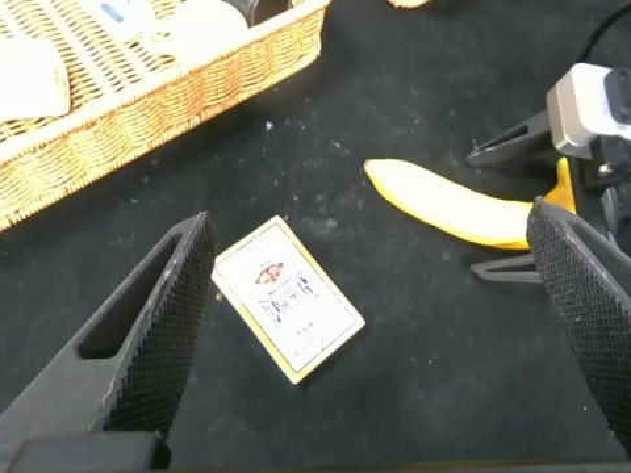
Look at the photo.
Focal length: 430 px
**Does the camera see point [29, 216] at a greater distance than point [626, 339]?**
yes

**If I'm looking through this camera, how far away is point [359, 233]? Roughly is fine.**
32 cm

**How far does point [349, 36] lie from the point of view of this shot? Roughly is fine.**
38 cm

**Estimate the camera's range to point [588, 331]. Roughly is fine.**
9 cm

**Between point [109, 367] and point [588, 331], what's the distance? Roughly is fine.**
10 cm

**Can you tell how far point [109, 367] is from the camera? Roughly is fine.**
7 cm

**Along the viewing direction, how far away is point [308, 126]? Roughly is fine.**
34 cm

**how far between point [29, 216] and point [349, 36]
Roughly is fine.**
29 cm

